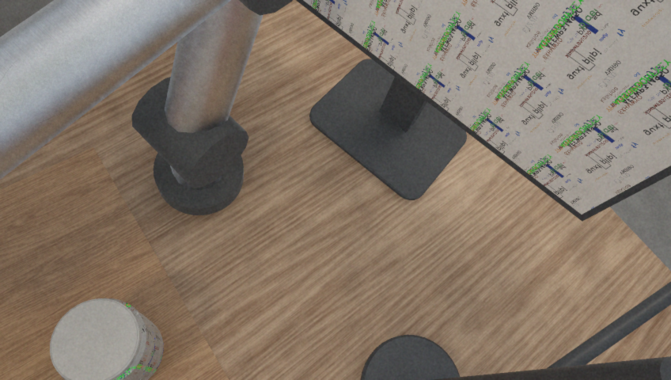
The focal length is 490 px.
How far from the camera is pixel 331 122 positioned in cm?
76.8

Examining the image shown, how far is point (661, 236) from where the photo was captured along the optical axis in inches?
71.74

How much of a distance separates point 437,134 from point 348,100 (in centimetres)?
15.2

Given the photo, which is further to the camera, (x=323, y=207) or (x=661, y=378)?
(x=323, y=207)

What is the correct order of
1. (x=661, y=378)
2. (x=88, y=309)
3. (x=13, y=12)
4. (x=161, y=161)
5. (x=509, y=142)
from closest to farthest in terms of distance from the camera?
(x=661, y=378) → (x=88, y=309) → (x=509, y=142) → (x=161, y=161) → (x=13, y=12)

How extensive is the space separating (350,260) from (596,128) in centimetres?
35.0

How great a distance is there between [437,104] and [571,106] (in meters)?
0.183

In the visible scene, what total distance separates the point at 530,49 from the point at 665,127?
149 millimetres

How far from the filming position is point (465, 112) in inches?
25.39

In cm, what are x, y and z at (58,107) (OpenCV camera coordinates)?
(-18.9, -5.6, 33.6)

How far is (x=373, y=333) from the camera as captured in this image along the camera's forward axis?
663 mm

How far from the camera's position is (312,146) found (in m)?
0.758

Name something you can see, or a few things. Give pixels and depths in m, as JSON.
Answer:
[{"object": "jar", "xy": [105, 343], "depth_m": 0.480}, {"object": "monitor", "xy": [507, 91], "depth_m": 0.575}]

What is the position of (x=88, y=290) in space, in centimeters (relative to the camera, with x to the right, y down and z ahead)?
(-31.3, 12.8, 62.4)

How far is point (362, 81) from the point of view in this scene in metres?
0.806

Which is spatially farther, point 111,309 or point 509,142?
point 509,142

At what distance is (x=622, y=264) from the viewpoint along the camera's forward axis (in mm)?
765

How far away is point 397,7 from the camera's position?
1.950 ft
